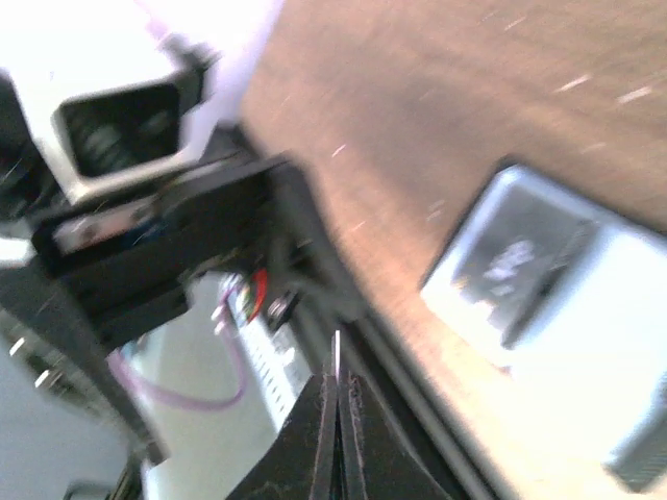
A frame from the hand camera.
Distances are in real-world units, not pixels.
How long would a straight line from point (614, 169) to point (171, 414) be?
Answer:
63.2 cm
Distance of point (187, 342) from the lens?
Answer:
60.4 cm
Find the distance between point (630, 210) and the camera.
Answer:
20.0 cm
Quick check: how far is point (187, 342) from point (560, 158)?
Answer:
54.3 cm
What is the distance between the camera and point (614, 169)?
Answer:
20.8 cm
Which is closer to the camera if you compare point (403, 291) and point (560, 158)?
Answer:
point (560, 158)
